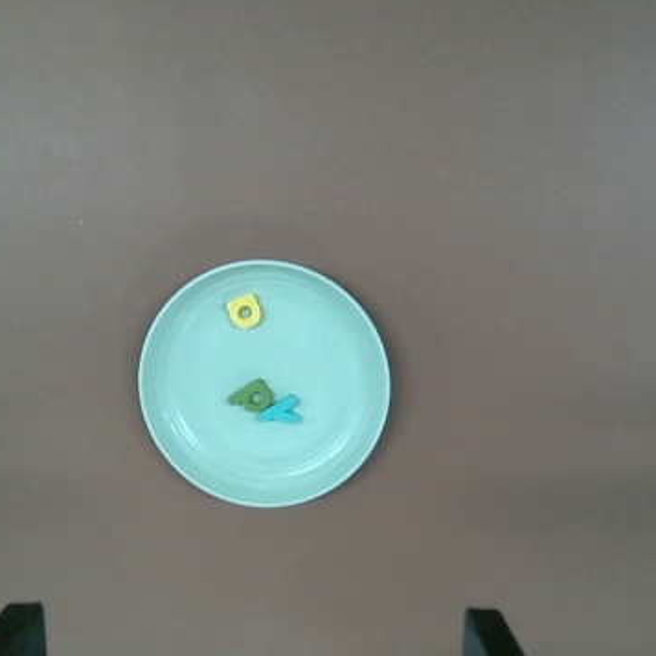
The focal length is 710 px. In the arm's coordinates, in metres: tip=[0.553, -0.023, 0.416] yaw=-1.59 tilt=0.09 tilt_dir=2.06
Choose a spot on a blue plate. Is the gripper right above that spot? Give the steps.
Blue plate: at (313, 348)
Where the gripper would land: (328, 357)
Offset right in the image ~ -0.012 m
Offset up in the image ~ 0.008 m
Image right, in the arm's axes = (cos(yaw), sin(yaw)) = (cos(-1.59), sin(-1.59)) = (-0.019, -1.000)
Image up, in the arm's axes = (-sin(yaw), cos(yaw)) = (1.000, -0.019)
Move = offset right * image right + offset up * image up = -0.012 * (-0.019, -1.000) + 0.008 * (1.000, -0.019) = (0.008, 0.012) m
New position = tip + move = (0.553, -0.023) + (0.008, 0.012) = (0.561, -0.011) m
Length of the move = sqrt(0.008**2 + 0.012**2) = 0.014 m
Lined up (within 0.02 m)? 0.014 < 0.02, so yes
